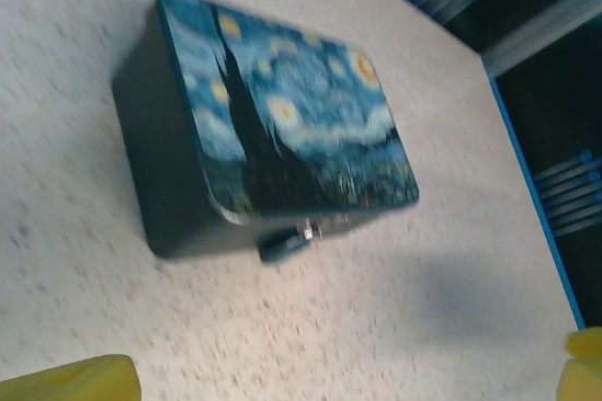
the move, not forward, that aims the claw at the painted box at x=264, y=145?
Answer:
4.3cm left, 0.8cm up.
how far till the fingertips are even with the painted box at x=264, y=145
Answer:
14.6cm.
